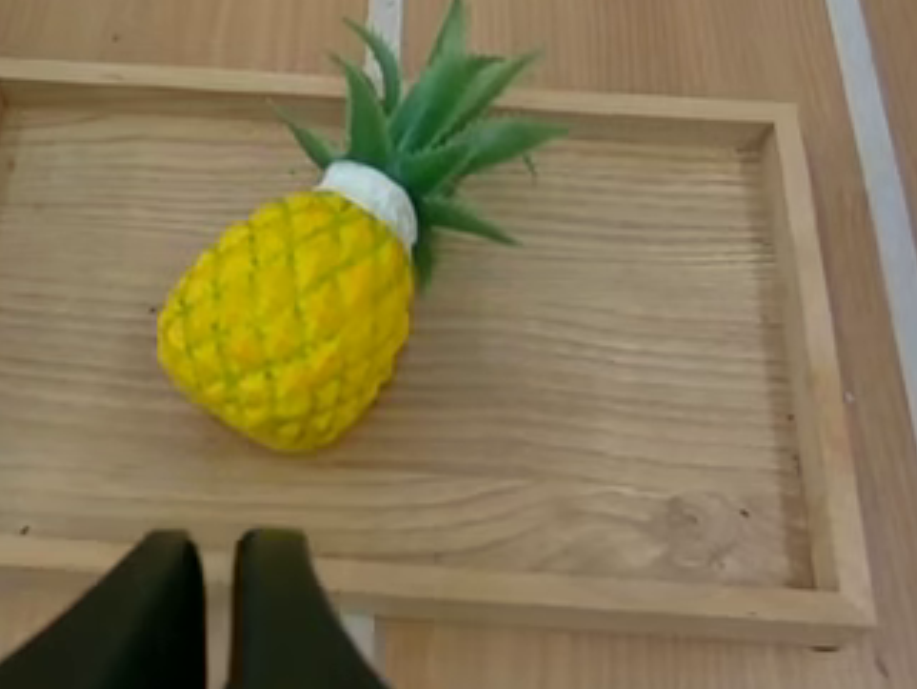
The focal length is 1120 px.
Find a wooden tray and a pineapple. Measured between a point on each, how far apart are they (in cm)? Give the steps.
Wooden tray: pixel (604, 444), depth ≈ 30.9 cm
Pineapple: pixel (287, 324), depth ≈ 26.4 cm
Difference in the image plane ≈ 9.3 cm
Depth difference = 30.9 - 26.4 = 4.5 cm
Total distance = √(difference in the image plane² + depth difference²) = √(9.3² + 4.5²) = 10.3 cm
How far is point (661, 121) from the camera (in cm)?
34.5
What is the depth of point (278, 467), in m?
0.31
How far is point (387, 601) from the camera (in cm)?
28.2
